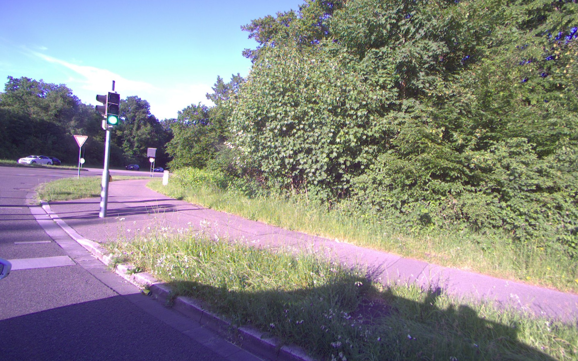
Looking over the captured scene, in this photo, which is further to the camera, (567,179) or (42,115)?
(42,115)

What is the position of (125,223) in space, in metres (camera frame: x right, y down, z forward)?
(-4.19, 0.84, 7.54)

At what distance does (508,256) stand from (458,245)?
0.97 m

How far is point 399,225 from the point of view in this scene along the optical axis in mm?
8049

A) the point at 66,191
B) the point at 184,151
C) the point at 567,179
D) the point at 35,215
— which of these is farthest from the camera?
the point at 184,151

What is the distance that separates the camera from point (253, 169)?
14858 millimetres

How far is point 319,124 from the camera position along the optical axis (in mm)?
9450

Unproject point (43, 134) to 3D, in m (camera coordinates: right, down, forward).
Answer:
(-51.10, -10.81, 61.43)

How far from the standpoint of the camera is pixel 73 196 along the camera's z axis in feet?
35.4

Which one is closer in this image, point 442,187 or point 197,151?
point 442,187

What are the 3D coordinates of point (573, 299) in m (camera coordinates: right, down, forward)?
(4.59, 1.73, 4.81)

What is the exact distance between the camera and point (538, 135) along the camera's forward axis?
7.20 meters

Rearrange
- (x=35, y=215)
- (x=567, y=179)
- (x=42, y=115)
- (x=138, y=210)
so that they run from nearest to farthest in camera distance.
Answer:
(x=567, y=179)
(x=35, y=215)
(x=138, y=210)
(x=42, y=115)

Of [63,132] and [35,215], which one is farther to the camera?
[63,132]

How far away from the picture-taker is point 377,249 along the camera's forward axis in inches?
274

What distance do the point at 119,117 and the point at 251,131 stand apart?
4861 millimetres

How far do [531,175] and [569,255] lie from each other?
175 centimetres

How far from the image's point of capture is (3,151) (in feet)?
165

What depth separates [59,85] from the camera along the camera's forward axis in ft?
214

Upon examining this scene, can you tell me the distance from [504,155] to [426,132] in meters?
1.80

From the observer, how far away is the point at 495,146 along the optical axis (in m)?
7.06

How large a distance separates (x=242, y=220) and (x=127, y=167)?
78.1 metres

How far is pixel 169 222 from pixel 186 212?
5.64ft
